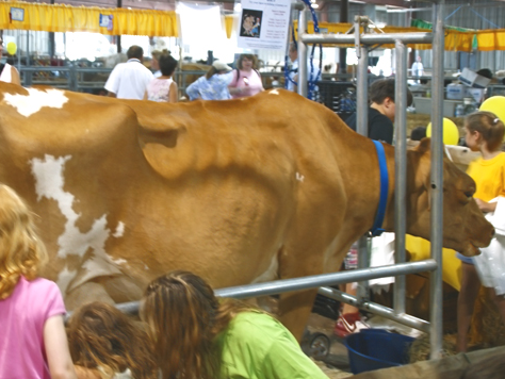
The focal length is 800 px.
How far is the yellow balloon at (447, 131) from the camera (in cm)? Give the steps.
Endpoints: (425, 131), (459, 131)
Real size ≈ 24.6 cm
Apparent size = 459 - 425 = 34 px
Depth = focal length × real size / apparent size = 800 × 24.6 / 34 = 578.8 cm
